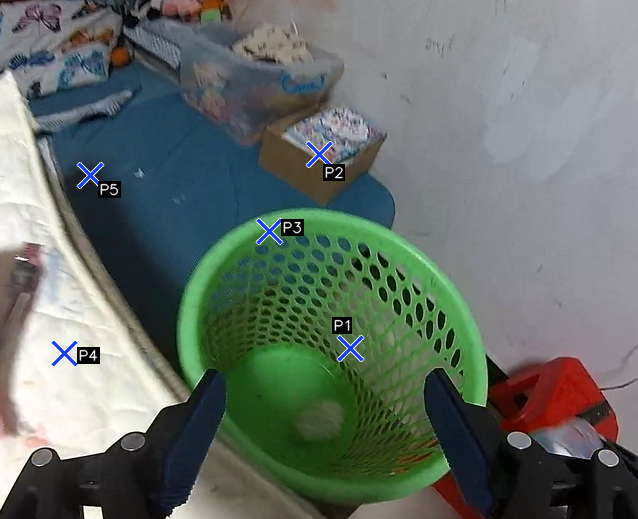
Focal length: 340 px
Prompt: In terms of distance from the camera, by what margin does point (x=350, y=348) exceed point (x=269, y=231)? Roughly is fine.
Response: about 14 cm

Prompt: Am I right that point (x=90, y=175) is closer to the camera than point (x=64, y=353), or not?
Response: no

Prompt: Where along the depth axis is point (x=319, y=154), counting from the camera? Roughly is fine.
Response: about 78 cm

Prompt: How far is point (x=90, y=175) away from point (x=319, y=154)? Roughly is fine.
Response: about 54 cm

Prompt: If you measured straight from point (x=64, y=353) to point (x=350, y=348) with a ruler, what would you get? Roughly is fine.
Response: about 37 cm

